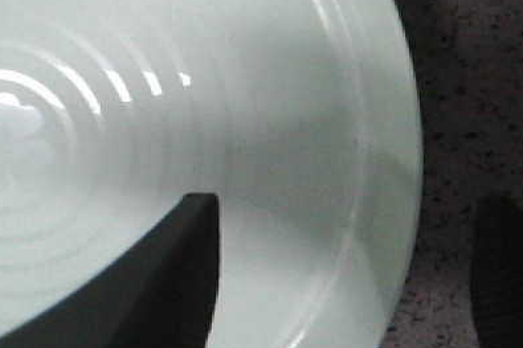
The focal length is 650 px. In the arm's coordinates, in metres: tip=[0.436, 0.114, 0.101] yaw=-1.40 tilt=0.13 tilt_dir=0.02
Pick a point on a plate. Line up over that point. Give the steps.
Plate: at (164, 21)
Going straight down, the gripper lands at: (347, 182)
Gap right in the image ≈ -0.041 m
Gap up in the image ≈ 0.034 m
Image right, in the arm's axes = (cos(yaw), sin(yaw)) = (cos(-1.40), sin(-1.40)) = (0.170, -0.985)
Image up, in the arm's axes = (-sin(yaw), cos(yaw)) = (0.985, 0.170)
Move = gap right × image right + gap up × image up = -0.041 × (0.170, -0.985) + 0.034 × (0.985, 0.170) = (0.027, 0.046) m
Target = tip + move = (0.436, 0.114) + (0.027, 0.046) = (0.463, 0.160) m
Length of the move = √(0.027² + 0.046²) = 0.053 m
Lined up before moving (within 0.02 m)? 0.053 ≥ 0.02, so no
